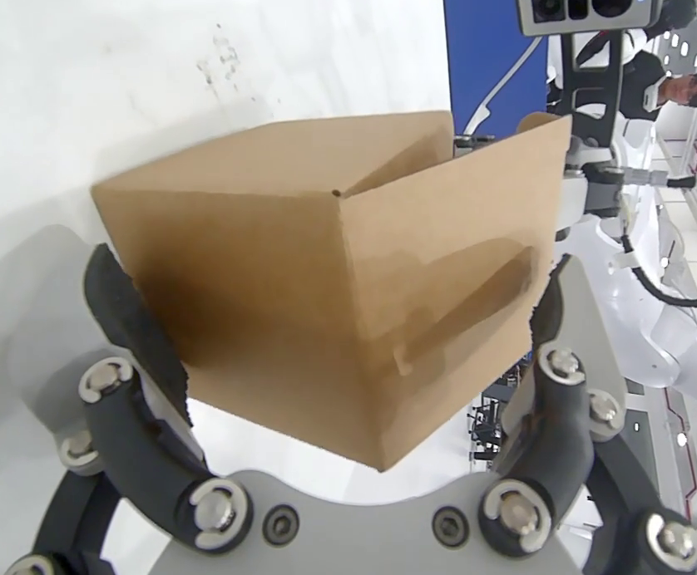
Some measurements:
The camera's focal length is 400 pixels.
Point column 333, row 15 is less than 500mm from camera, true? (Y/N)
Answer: Y.
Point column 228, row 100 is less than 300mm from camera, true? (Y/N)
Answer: Y.
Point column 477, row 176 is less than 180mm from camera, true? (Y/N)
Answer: Y.
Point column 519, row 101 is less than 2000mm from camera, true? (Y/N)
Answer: Y.
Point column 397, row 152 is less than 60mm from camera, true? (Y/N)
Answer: N.
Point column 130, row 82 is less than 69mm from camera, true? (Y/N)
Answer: N.
